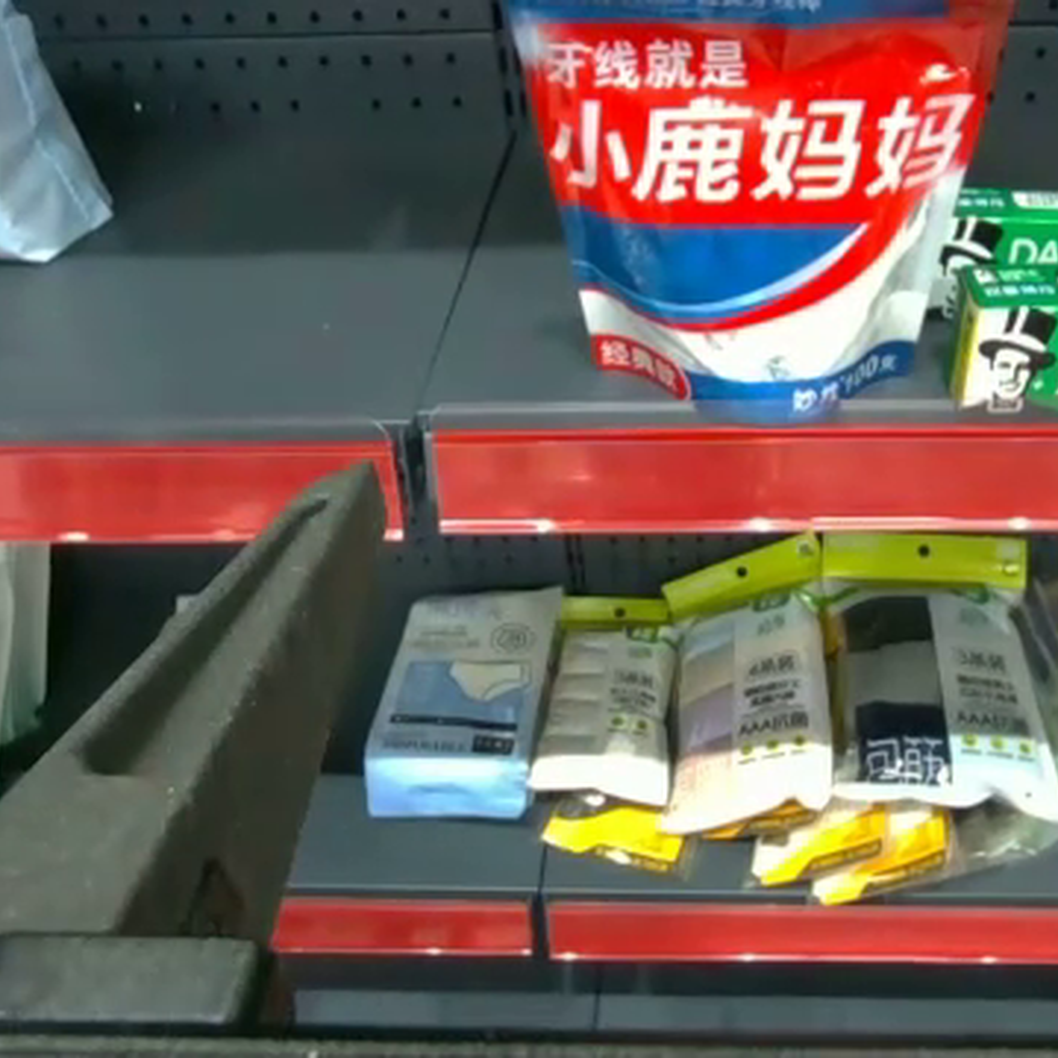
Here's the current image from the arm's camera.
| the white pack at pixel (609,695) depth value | 74cm. |
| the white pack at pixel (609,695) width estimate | 9cm. |
